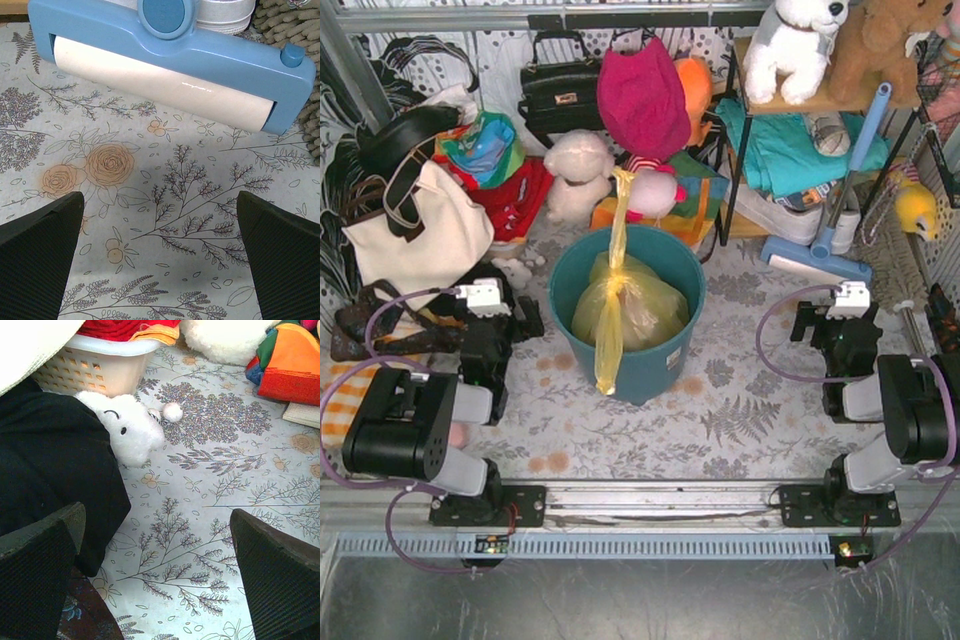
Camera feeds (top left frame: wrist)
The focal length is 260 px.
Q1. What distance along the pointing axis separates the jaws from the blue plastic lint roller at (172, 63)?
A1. 10.0 cm more.

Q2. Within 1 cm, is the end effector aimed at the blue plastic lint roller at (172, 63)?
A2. No.

